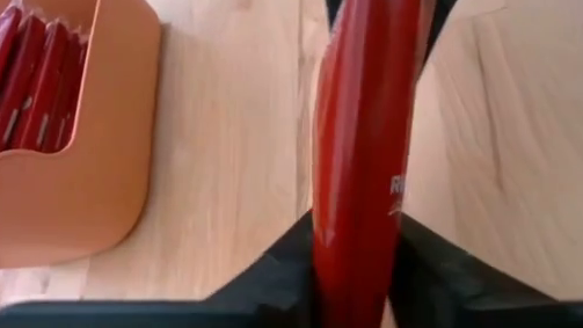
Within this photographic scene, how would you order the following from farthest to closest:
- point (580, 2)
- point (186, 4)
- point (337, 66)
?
1. point (186, 4)
2. point (580, 2)
3. point (337, 66)

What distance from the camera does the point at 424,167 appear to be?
20.5 centimetres

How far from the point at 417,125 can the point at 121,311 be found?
0.204 meters

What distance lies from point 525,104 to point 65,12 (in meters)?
0.417

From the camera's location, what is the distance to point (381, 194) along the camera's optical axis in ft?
0.213

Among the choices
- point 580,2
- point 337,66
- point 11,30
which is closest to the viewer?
point 337,66

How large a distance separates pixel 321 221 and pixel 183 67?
30.1 centimetres

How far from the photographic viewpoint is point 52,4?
0.378 metres

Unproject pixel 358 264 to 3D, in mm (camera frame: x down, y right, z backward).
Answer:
(19, 13, -69)

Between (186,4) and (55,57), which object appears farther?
(186,4)

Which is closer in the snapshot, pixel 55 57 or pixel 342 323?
pixel 342 323

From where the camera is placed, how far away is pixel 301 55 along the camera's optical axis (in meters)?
0.277

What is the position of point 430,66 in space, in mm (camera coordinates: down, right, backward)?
(-60, 86, -224)

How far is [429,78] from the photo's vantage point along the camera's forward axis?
221mm

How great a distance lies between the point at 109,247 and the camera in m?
0.298

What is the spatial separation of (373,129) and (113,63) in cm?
27.8

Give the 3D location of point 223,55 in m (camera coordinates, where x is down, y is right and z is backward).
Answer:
(-0.091, -0.056, -0.319)

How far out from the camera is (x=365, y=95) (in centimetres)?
6.1

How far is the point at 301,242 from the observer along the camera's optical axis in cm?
8.1

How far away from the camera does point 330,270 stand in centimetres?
7.1

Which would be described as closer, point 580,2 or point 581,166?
point 581,166

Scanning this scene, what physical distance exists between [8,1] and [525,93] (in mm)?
447

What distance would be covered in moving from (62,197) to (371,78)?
0.239 metres
